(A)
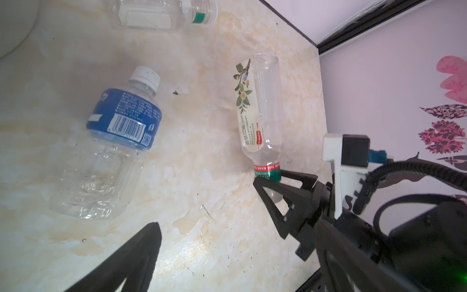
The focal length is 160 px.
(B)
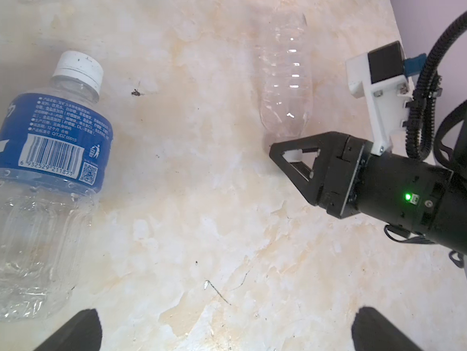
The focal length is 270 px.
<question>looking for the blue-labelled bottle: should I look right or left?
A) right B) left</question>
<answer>B)</answer>
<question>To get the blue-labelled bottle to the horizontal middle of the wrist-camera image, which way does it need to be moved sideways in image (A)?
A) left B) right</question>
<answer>B)</answer>
